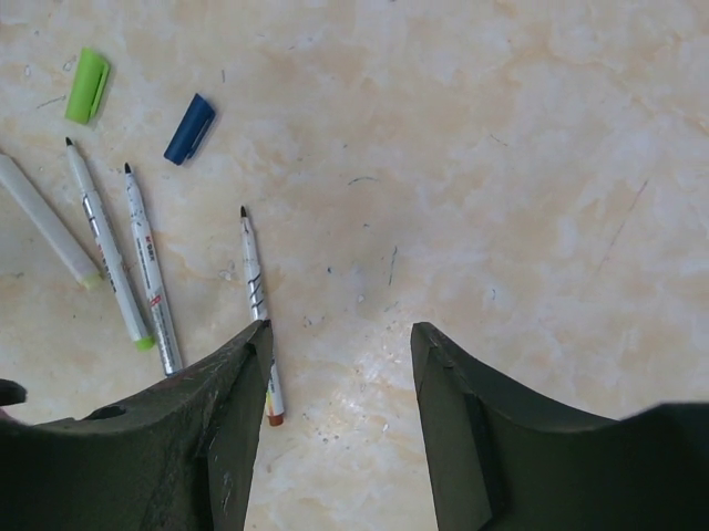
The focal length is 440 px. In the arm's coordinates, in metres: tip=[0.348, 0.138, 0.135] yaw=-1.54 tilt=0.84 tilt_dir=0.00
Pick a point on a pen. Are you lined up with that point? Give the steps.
Pen: pixel (92, 204)
Where the gripper would land, going straight down: (339, 294)
Offset right in the image: about -0.146 m
Offset up in the image: about 0.054 m
Image right, in the arm's axes = (cos(yaw), sin(yaw)) = (cos(-1.54), sin(-1.54)) = (0.031, -1.000)
Image up, in the arm's axes = (-sin(yaw), cos(yaw)) = (1.000, 0.031)
Move = offset right * image right + offset up * image up = -0.146 * (0.031, -1.000) + 0.054 * (1.000, 0.031) = (0.049, 0.148) m
Goal = tip + move = (0.348, 0.138) + (0.049, 0.148) = (0.397, 0.286) m
Distance to move = sqrt(0.049^2 + 0.148^2) = 0.156 m
Lined up (within 0.02 m)? 0.156 >= 0.02, so no
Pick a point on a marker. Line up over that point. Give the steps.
Marker: pixel (252, 270)
Where the gripper would land, going straight down: (339, 294)
Offset right in the image: about -0.053 m
Offset up in the image: about 0.015 m
Image right, in the arm's axes = (cos(yaw), sin(yaw)) = (cos(-1.54), sin(-1.54)) = (0.031, -1.000)
Image up, in the arm's axes = (-sin(yaw), cos(yaw)) = (1.000, 0.031)
Move = offset right * image right + offset up * image up = -0.053 * (0.031, -1.000) + 0.015 * (1.000, 0.031) = (0.013, 0.053) m
Goal = tip + move = (0.348, 0.138) + (0.013, 0.053) = (0.361, 0.191) m
Distance to move = sqrt(0.013^2 + 0.053^2) = 0.055 m
Lined up to begin with (within 0.02 m)? 0.055 >= 0.02, so no
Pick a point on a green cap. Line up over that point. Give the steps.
Green cap: pixel (92, 71)
Where the gripper would land, going straight down: (339, 294)
Offset right in the image: about -0.144 m
Offset up in the image: about 0.129 m
Image right, in the arm's axes = (cos(yaw), sin(yaw)) = (cos(-1.54), sin(-1.54)) = (0.031, -1.000)
Image up, in the arm's axes = (-sin(yaw), cos(yaw)) = (1.000, 0.031)
Move = offset right * image right + offset up * image up = -0.144 * (0.031, -1.000) + 0.129 * (1.000, 0.031) = (0.125, 0.148) m
Goal = tip + move = (0.348, 0.138) + (0.125, 0.148) = (0.473, 0.286) m
Distance to move = sqrt(0.125^2 + 0.148^2) = 0.194 m
Lined up to begin with (within 0.02 m)? 0.194 >= 0.02, so no
